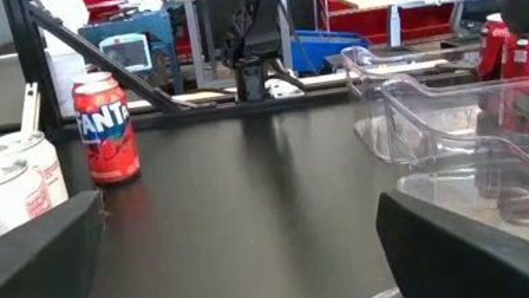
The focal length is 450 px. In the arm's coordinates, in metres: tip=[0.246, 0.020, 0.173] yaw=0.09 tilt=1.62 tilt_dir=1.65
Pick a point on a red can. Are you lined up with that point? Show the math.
Red can: at (101, 99)
Where the gripper would land if lowered vertically: below the picture
Offset right in the picture ≈ -0.142 m
Offset up in the picture ≈ 0.423 m
Picture right, in the arm's axes = (cos(yaw), sin(yaw)) = (cos(0.09), sin(0.09)) = (0.996, 0.090)
Picture up, in the arm's axes = (-sin(yaw), cos(yaw)) = (-0.090, 0.996)
Move = offset right × picture right + offset up × picture up = -0.142 × (0.996, 0.090) + 0.423 × (-0.090, 0.996) = (-0.180, 0.409) m
New position = tip + move = (0.246, 0.020) + (-0.180, 0.409) = (0.066, 0.429) m
Distance to move = √((-0.180)² + 0.409²) = 0.447 m
Lined up (within 0.02 m)? 0.447 ≥ 0.02, so no
